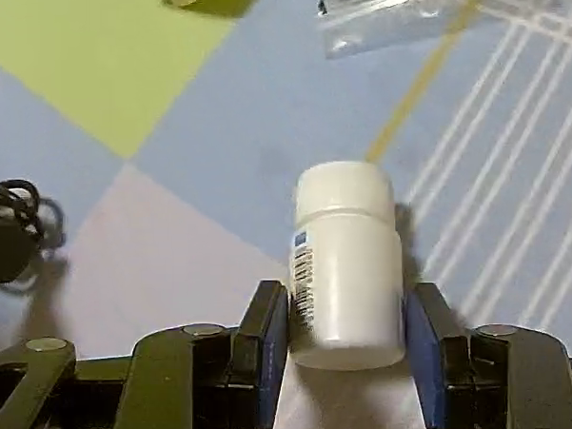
Estimate the actual length of the small white bottle. 0.045 m
Does the small white bottle measure less than 0.04 m from side to side? Yes
Range to the small white bottle? 0.144 m
